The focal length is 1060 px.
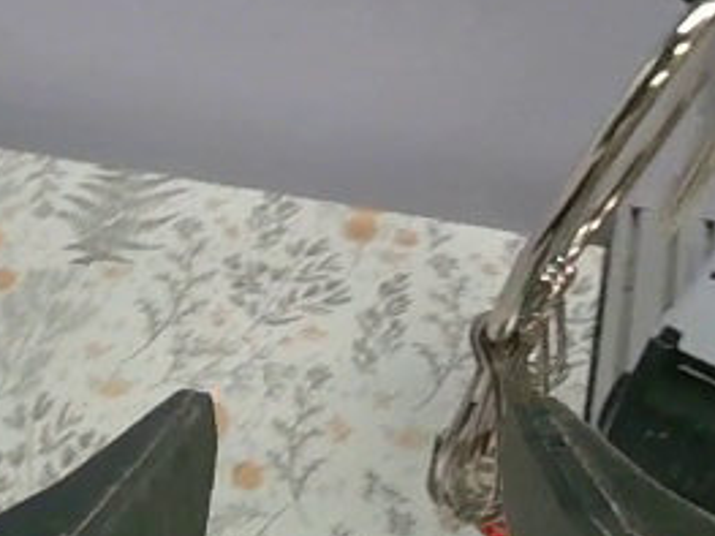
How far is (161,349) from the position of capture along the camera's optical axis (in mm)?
738

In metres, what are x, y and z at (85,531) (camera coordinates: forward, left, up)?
(0.092, 0.024, -0.023)

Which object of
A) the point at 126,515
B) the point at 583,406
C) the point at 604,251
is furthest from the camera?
the point at 604,251

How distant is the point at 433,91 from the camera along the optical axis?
839mm

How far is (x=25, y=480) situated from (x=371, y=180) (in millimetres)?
392

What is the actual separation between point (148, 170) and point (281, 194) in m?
0.152

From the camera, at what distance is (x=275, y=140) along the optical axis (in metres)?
0.907

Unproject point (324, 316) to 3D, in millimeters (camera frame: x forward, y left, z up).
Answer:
(764, 23, -35)

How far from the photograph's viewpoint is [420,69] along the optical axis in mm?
829

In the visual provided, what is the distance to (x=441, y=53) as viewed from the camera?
0.816 metres

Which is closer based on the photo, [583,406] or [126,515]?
[126,515]

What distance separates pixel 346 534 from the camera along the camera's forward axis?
62.5 centimetres

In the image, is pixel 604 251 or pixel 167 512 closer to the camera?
pixel 167 512

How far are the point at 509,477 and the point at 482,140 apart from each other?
72.9 centimetres

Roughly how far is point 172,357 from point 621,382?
1.072 feet

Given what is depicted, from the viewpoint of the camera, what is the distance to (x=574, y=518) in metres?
0.099

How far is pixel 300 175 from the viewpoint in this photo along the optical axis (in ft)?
3.031

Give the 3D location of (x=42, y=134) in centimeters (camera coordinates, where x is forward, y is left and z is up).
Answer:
(96.4, 28.5, 12.1)

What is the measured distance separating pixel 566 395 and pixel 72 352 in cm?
34.1

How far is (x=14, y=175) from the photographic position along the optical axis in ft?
2.921

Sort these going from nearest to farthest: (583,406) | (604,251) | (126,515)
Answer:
(126,515) < (583,406) < (604,251)

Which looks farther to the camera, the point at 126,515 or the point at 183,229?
the point at 183,229
